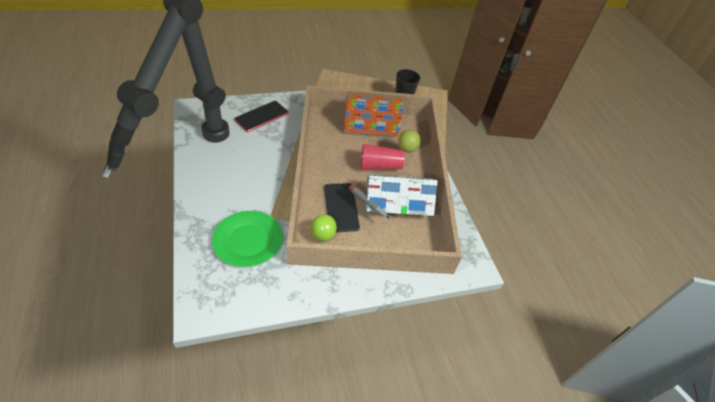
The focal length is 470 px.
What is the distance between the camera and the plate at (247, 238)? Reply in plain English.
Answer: Depth: 3.7 ft.
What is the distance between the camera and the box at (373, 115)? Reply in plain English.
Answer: Depth: 4.5 ft.
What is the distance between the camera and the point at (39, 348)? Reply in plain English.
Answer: Depth: 6.0 ft.
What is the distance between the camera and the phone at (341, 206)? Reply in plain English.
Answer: Depth: 4.0 ft.
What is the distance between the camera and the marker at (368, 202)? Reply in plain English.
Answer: Depth: 3.8 ft.
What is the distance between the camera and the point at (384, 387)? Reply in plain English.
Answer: Depth: 6.1 ft.
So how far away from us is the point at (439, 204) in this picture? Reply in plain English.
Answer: Depth: 4.1 ft.
